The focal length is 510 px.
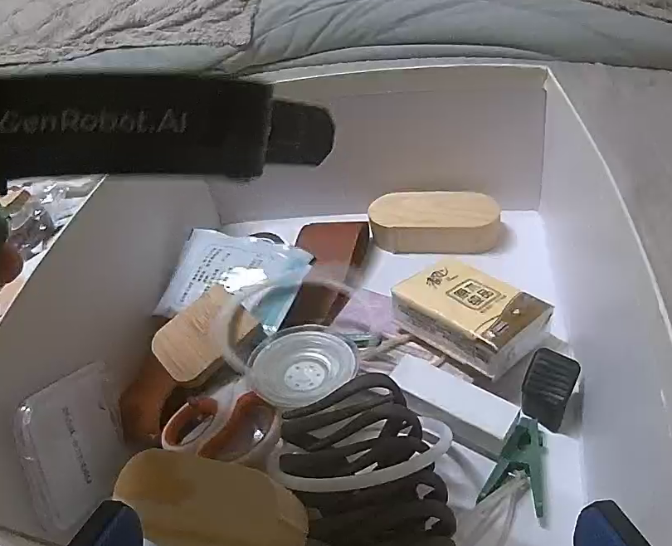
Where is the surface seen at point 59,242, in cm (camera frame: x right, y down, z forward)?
(-13.5, -1.9, 22.6)

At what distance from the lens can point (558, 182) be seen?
27.4cm

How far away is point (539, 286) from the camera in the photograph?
0.954 feet

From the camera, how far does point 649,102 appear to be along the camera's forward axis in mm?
494

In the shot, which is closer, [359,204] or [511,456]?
[511,456]

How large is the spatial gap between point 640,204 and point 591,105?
0.191 m

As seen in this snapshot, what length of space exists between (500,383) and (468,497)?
0.195 feet

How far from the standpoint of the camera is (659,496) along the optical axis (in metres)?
0.112

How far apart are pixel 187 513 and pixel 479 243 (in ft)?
0.765

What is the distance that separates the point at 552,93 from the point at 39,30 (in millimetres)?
828

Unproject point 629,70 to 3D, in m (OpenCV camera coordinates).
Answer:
(0.380, -0.288, 0.566)

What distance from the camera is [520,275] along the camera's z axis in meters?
0.300

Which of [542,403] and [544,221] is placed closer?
[542,403]

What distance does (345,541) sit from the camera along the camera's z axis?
16.8 cm

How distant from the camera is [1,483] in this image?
0.168m

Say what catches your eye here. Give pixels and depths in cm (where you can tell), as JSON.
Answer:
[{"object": "brown hair clip", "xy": [380, 519], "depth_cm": 16.4}, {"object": "white open box", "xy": [621, 224], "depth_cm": 16.7}, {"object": "blurred white ring", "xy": [273, 290]}]

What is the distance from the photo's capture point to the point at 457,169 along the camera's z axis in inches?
13.13

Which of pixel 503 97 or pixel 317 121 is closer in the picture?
pixel 317 121
